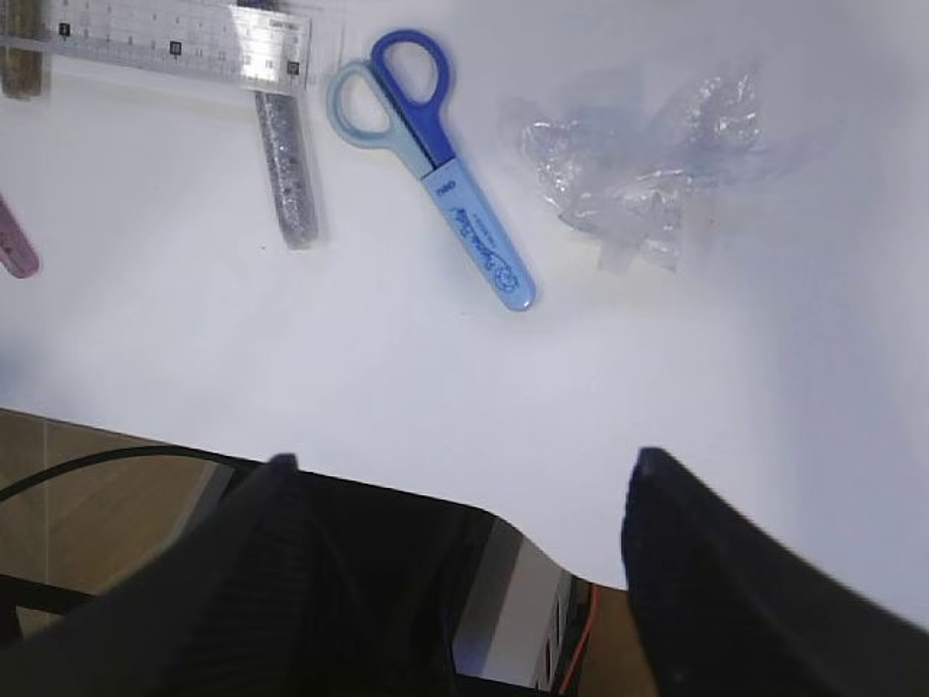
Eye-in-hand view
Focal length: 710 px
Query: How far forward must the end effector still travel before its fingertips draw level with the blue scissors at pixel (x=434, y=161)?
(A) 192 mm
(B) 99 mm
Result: A
